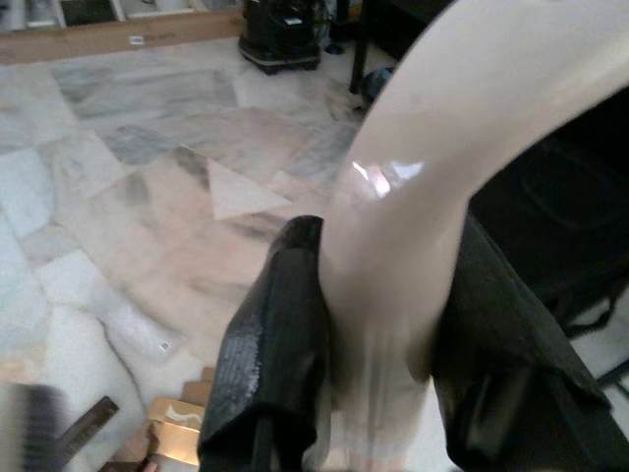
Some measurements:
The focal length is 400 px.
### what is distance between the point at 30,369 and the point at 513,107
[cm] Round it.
93 centimetres

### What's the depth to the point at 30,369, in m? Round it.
0.75 metres

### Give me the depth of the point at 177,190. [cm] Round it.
106 centimetres

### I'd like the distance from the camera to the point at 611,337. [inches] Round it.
34 inches

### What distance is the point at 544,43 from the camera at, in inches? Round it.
2 inches

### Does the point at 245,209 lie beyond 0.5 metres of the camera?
yes

